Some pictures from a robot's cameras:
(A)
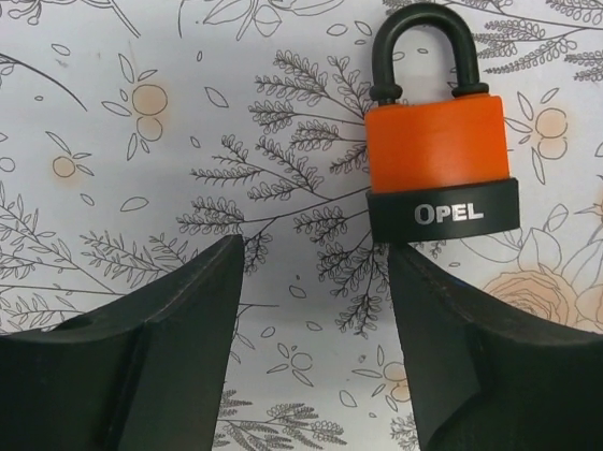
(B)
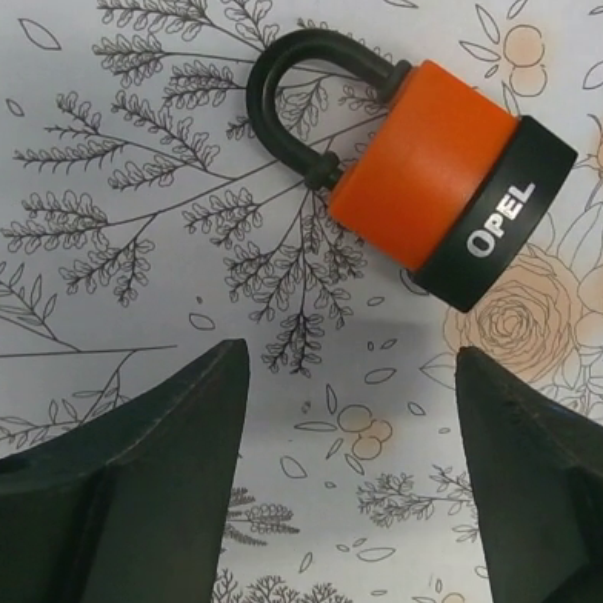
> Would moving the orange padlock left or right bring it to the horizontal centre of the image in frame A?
left
